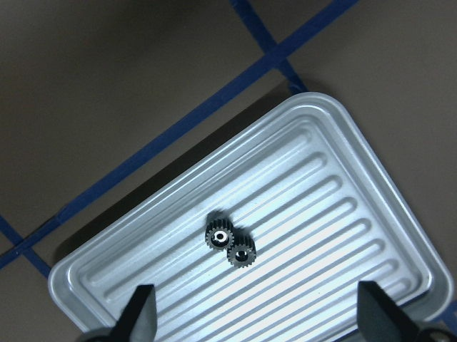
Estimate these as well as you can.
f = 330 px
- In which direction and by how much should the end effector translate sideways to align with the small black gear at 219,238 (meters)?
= 0.020 left
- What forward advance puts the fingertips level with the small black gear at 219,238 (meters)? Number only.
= 0.083
